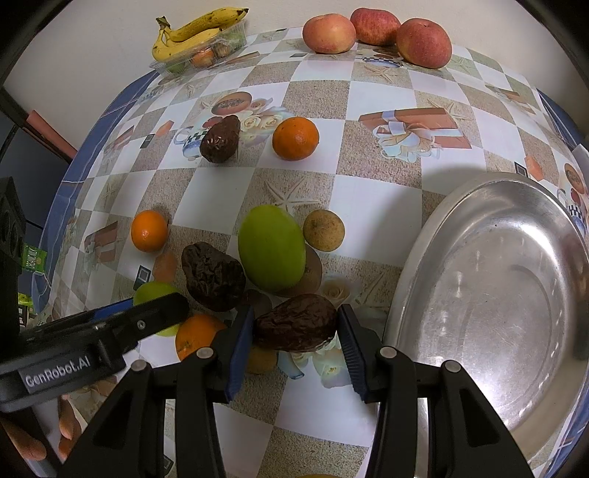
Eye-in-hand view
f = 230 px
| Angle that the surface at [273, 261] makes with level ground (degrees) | 27° |
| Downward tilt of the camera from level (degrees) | 68° |
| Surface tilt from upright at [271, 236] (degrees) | 75° |
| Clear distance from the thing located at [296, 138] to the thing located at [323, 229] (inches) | 2 inches |
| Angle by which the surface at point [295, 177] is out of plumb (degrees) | 90° |
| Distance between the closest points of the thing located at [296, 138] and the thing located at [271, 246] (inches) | 2 inches |
